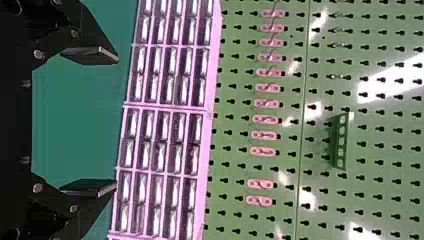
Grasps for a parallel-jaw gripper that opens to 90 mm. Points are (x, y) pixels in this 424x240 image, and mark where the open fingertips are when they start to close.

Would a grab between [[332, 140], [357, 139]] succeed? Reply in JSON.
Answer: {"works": true}

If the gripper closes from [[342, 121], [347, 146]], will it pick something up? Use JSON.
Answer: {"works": false, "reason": "too_narrow"}

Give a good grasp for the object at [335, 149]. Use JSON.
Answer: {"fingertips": [[332, 138], [356, 142]]}

